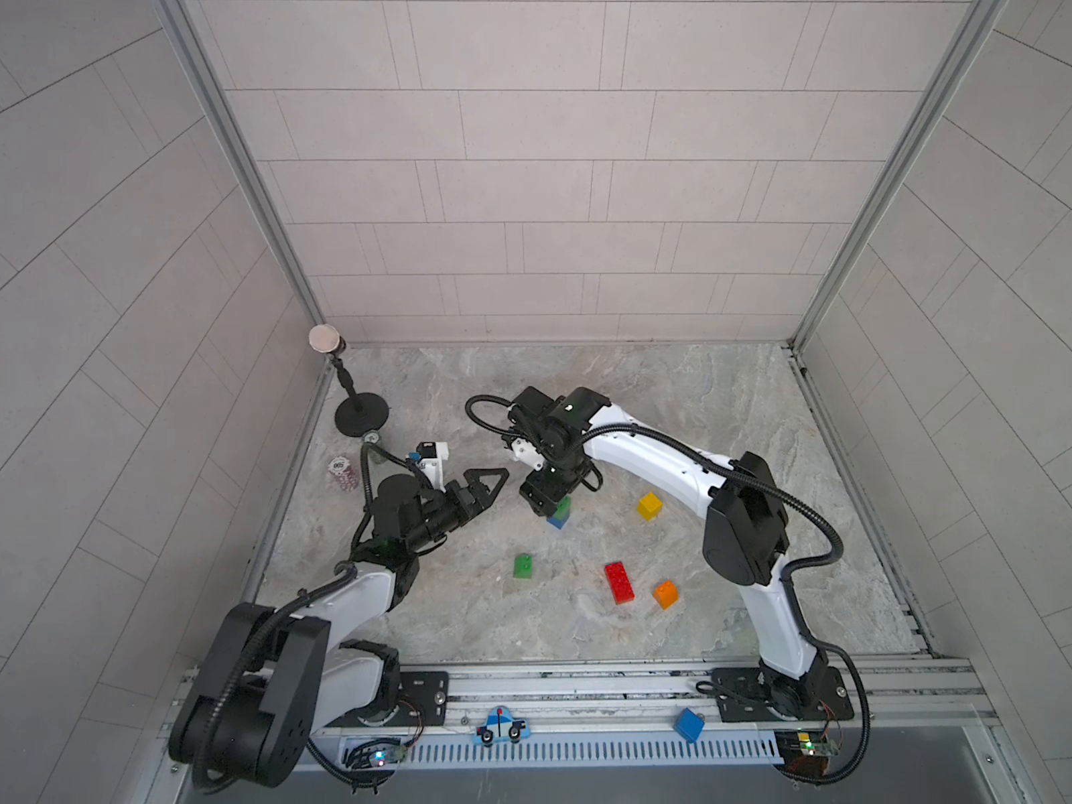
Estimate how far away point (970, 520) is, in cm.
76.8
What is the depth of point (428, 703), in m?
0.724
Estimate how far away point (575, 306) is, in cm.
116.4
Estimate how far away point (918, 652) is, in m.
0.792
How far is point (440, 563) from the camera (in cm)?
87.0
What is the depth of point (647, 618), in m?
0.813
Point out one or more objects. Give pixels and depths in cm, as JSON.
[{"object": "long red lego brick", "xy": [617, 575], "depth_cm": 84.2}, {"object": "small green lego brick", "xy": [522, 567], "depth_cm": 84.6}, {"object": "pink white small cup", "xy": [348, 481], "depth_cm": 93.4}, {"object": "black microphone stand", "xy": [364, 415], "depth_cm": 106.0}, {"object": "orange square lego brick", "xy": [667, 594], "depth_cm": 82.2}, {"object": "blue cube on rail", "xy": [689, 724], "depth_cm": 70.0}]
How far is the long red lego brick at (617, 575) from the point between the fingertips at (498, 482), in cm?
25.8
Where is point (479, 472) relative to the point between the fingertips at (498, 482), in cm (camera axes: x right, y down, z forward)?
-2.3, -2.9, -7.5
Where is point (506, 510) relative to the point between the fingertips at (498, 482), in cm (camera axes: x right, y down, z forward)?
0.4, 7.4, 10.4
